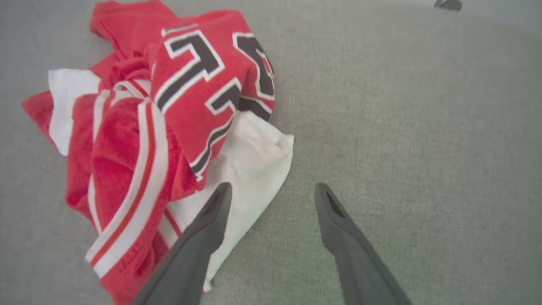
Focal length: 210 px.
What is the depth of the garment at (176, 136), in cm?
13.0
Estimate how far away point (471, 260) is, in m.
0.145
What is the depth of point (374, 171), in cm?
16.6
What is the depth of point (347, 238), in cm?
7.5
